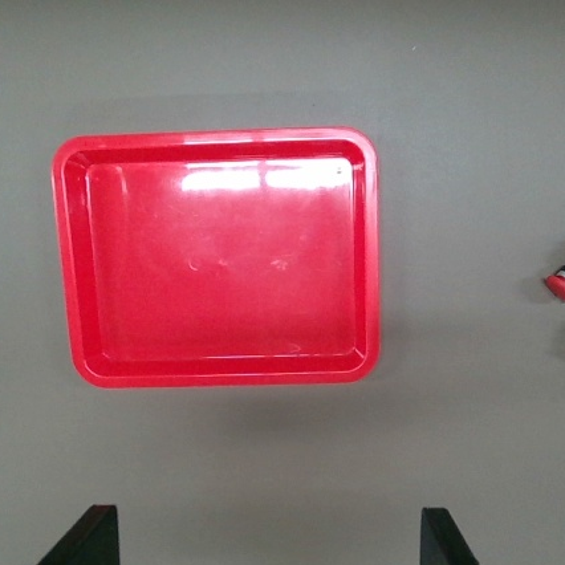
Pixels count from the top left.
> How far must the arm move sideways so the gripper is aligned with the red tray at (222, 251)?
7.9cm left
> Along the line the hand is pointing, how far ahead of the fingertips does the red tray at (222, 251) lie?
40.5cm
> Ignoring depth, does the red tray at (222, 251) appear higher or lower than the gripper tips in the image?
higher
